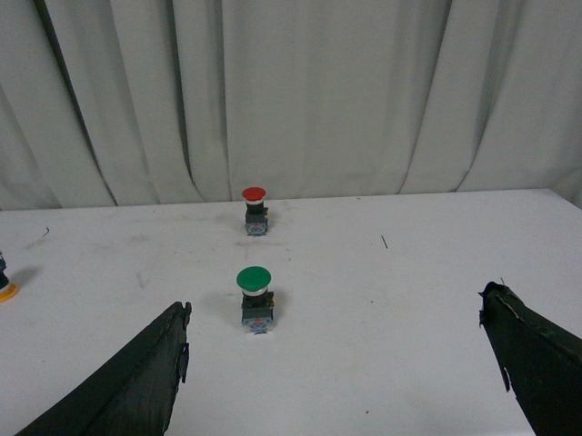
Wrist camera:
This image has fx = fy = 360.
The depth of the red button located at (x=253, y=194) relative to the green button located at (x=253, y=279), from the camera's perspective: farther.
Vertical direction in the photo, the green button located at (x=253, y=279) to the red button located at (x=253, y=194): up.
